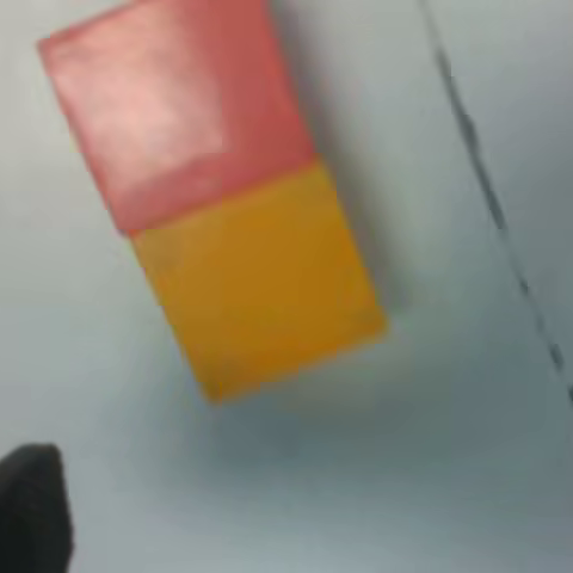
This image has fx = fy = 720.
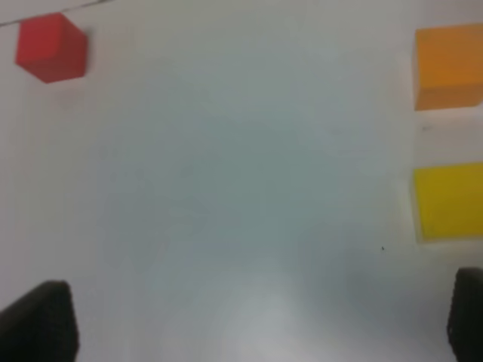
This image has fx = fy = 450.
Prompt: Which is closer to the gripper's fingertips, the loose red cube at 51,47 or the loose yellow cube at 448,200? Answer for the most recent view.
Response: the loose yellow cube

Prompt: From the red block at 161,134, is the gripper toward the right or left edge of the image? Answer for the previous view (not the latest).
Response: right

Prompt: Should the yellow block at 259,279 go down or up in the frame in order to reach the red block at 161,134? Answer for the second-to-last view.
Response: up

